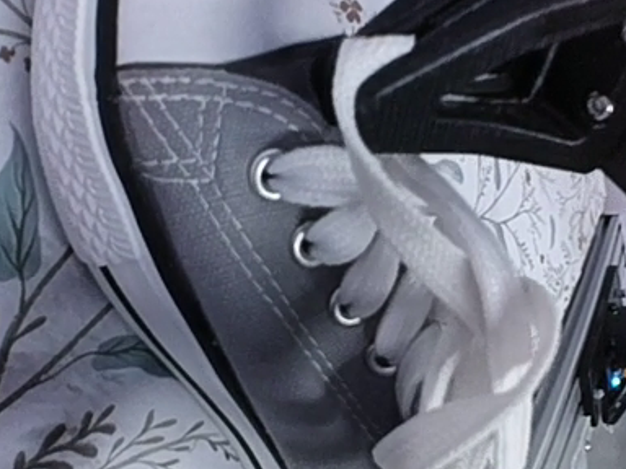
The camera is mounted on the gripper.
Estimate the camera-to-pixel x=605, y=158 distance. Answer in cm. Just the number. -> 12.9
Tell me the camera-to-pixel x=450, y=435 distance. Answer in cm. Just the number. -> 9.4
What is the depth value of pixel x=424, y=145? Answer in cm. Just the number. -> 10.3
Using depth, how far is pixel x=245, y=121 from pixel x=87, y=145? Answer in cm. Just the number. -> 2.8
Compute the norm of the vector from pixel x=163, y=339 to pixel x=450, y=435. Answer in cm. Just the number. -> 5.9
